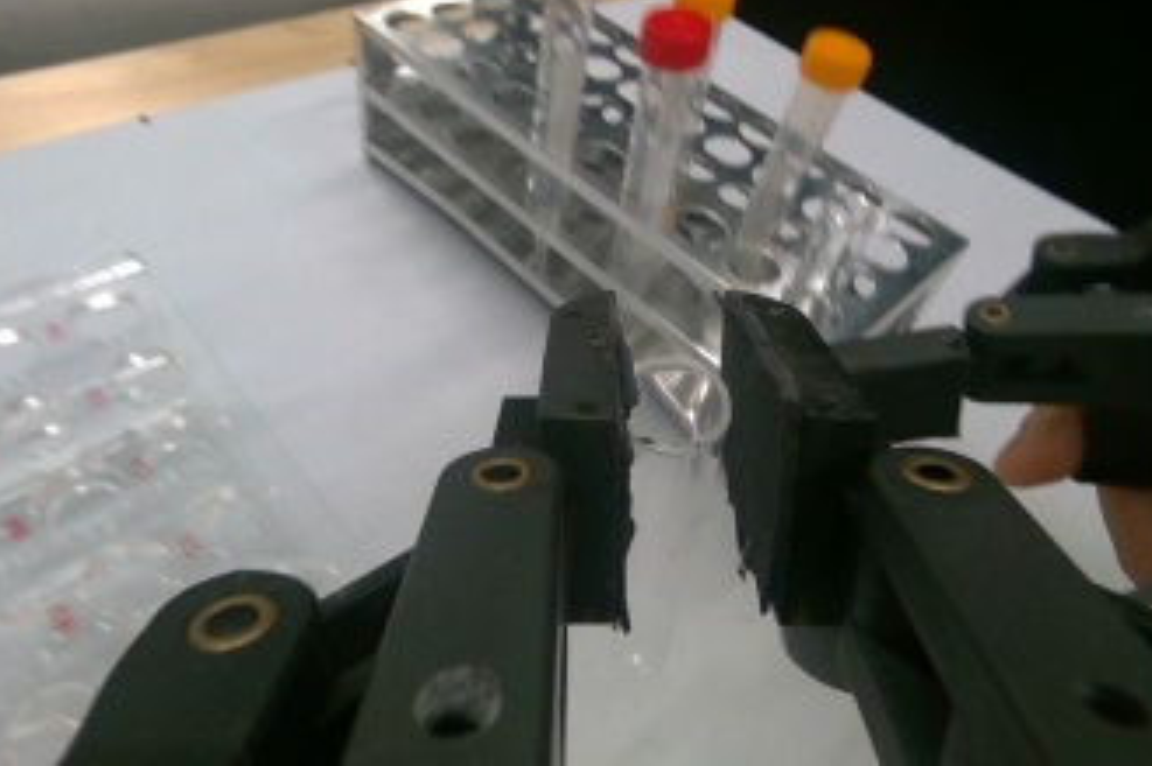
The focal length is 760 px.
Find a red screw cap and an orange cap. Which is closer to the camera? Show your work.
Red screw cap: at (677, 26), depth ≈ 21.3 cm
Orange cap: at (835, 54), depth ≈ 23.9 cm
Compare the depths: 21.3 < 23.9
Closer: red screw cap
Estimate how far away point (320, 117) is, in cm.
38.9
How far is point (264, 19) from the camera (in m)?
1.86
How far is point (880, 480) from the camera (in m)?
0.07
